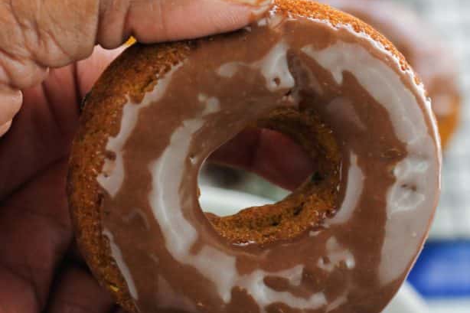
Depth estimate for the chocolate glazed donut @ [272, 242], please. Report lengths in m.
0.33 meters
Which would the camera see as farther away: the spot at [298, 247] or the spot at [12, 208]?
the spot at [12, 208]
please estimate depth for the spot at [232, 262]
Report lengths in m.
0.32 meters
